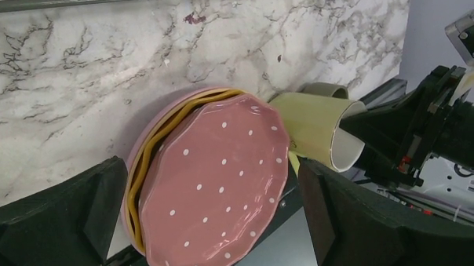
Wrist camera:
> Would cropping away the left half of the photo leave the mug at x=312, y=117 in it?
yes
> Is the mug at x=312, y=117 in the direction the gripper goes when it moves right in the camera image?
yes
